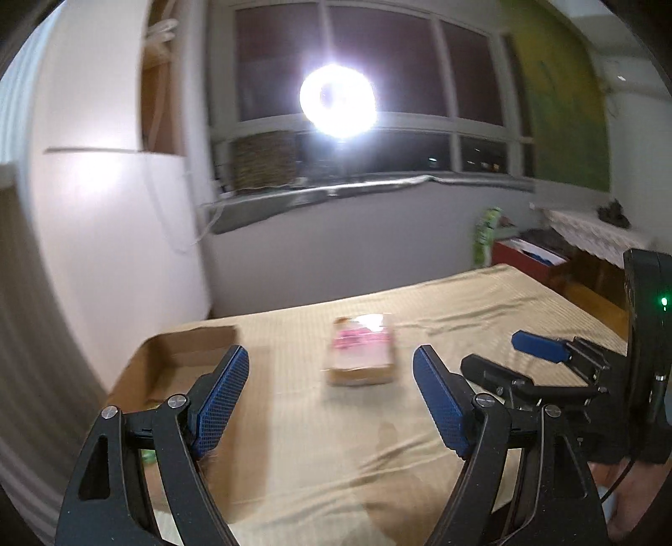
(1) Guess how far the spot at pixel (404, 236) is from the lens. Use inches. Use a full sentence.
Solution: The spot at pixel (404, 236) lies at roughly 36.5in from the camera.
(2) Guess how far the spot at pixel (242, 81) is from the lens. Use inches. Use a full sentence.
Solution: The spot at pixel (242, 81) lies at roughly 46.6in from the camera.
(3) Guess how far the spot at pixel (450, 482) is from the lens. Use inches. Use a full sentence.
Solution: The spot at pixel (450, 482) lies at roughly 6.3in from the camera.
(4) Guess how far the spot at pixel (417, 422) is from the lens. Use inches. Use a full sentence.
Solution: The spot at pixel (417, 422) lies at roughly 9.2in from the camera.
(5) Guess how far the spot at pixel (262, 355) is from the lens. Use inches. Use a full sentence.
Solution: The spot at pixel (262, 355) lies at roughly 14.6in from the camera.
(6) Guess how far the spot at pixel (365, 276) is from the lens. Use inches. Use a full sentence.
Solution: The spot at pixel (365, 276) lies at roughly 37.7in from the camera.
